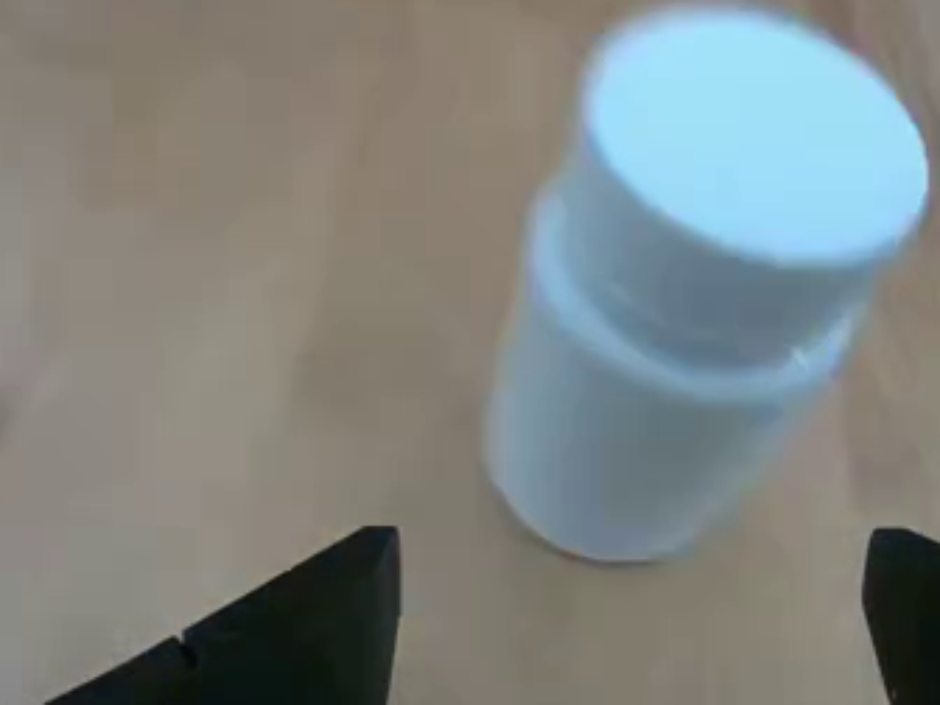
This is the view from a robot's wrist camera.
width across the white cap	32 millimeters.
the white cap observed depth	87 millimeters.
